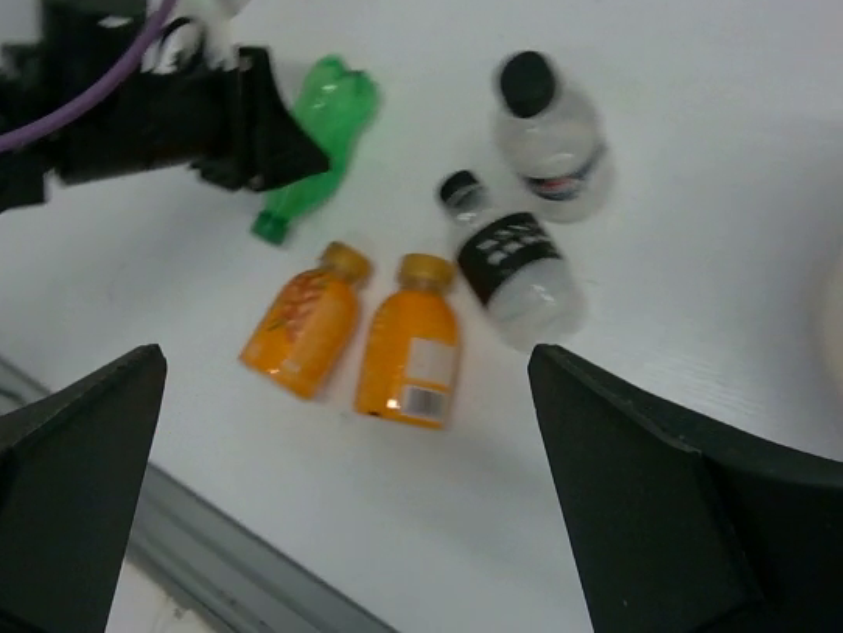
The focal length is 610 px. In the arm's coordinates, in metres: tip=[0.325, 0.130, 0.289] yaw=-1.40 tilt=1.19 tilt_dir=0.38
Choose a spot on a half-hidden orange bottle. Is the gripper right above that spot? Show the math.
Half-hidden orange bottle: pixel (299, 341)
Spot straight below the gripper: (557, 415)
Error right in the picture: about -0.162 m
Error up in the picture: about 0.054 m
Picture right, in the arm's axes = (cos(yaw), sin(yaw)) = (cos(-1.40), sin(-1.40)) = (0.170, -0.985)
Picture up, in the arm's axes = (-sin(yaw), cos(yaw)) = (0.985, 0.170)
Move = error right * picture right + error up * picture up = -0.162 * (0.170, -0.985) + 0.054 * (0.985, 0.170) = (0.026, 0.169) m
New position = tip + move = (0.325, 0.130) + (0.026, 0.169) = (0.351, 0.299) m
Distance to move = sqrt(0.026^2 + 0.169^2) = 0.171 m
Lined up (within 0.02 m)? 0.171 >= 0.02, so no
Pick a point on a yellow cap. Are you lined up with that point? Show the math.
Yellow cap: pixel (339, 255)
Spot straight below the gripper: (557, 415)
Error right in the picture: about -0.142 m
Error up in the picture: about 0.121 m
Picture right, in the arm's axes = (cos(yaw), sin(yaw)) = (cos(-1.40), sin(-1.40)) = (0.170, -0.985)
Picture up, in the arm's axes = (-sin(yaw), cos(yaw)) = (0.985, 0.170)
Move = error right * picture right + error up * picture up = -0.142 * (0.170, -0.985) + 0.121 * (0.985, 0.170) = (0.095, 0.160) m
New position = tip + move = (0.325, 0.130) + (0.095, 0.160) = (0.420, 0.290) m
Distance to move = sqrt(0.095^2 + 0.160^2) = 0.186 m
Lined up (within 0.02 m)? 0.186 >= 0.02, so no
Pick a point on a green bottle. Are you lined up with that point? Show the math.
Green bottle: pixel (336, 104)
Spot straight below the gripper: (557, 415)
Error right in the picture: about -0.137 m
Error up in the picture: about 0.243 m
Picture right, in the arm's axes = (cos(yaw), sin(yaw)) = (cos(-1.40), sin(-1.40)) = (0.170, -0.985)
Picture up, in the arm's axes = (-sin(yaw), cos(yaw)) = (0.985, 0.170)
Move = error right * picture right + error up * picture up = -0.137 * (0.170, -0.985) + 0.243 * (0.985, 0.170) = (0.216, 0.176) m
New position = tip + move = (0.325, 0.130) + (0.216, 0.176) = (0.541, 0.306) m
Distance to move = sqrt(0.216^2 + 0.176^2) = 0.279 m
Lined up (within 0.02 m)? 0.279 >= 0.02, so no
